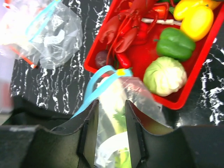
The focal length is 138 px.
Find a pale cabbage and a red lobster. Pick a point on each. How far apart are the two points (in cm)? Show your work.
Pale cabbage: pixel (164, 75), depth ≈ 30.0 cm
Red lobster: pixel (130, 24), depth ≈ 36.6 cm
Difference in the image plane ≈ 15.6 cm
Depth difference = 36.6 - 30.0 = 6.6 cm
Straight-line distance = sqrt(difference in the image plane^2 + depth difference^2) = sqrt(15.6^2 + 6.6^2) = 16.9 cm
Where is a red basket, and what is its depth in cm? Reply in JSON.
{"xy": [182, 101], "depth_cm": 29.1}
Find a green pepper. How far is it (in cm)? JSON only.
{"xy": [175, 43], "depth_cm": 32.6}
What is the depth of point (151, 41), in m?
0.419
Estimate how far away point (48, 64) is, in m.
0.543
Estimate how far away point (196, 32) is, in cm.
31.9
